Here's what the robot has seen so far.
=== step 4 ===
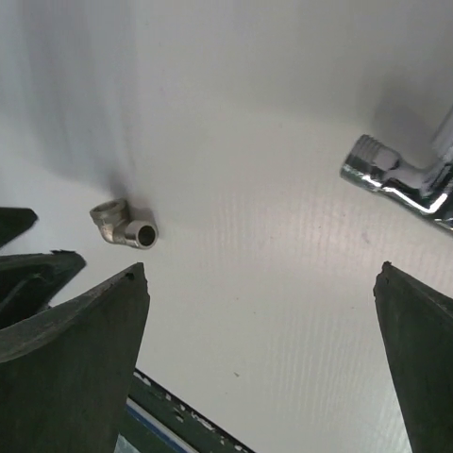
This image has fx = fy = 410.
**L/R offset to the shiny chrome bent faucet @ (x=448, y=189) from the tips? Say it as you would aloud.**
Right: sixty-four millimetres.

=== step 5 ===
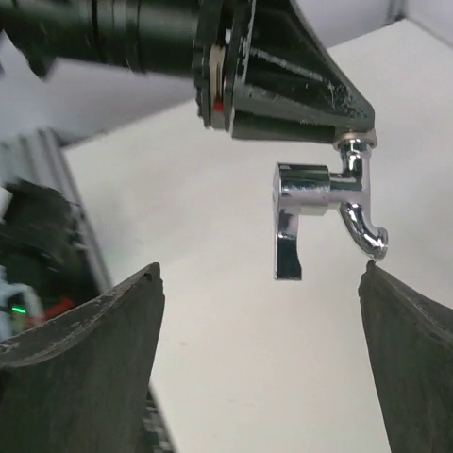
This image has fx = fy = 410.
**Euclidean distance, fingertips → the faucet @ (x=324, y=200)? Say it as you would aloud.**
Ninety-three millimetres.

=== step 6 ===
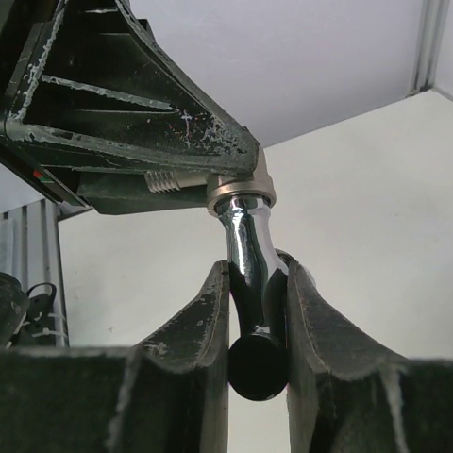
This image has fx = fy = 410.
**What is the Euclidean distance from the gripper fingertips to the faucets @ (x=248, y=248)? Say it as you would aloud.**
Twenty-two millimetres.

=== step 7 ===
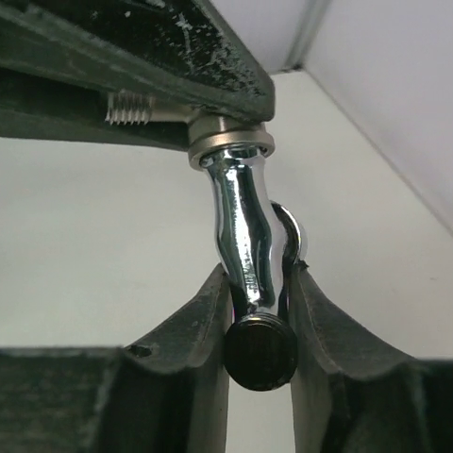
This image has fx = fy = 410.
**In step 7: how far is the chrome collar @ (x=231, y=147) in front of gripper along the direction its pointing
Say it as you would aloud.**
Nine millimetres.

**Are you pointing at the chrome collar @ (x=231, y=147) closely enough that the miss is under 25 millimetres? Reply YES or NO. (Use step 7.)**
NO.

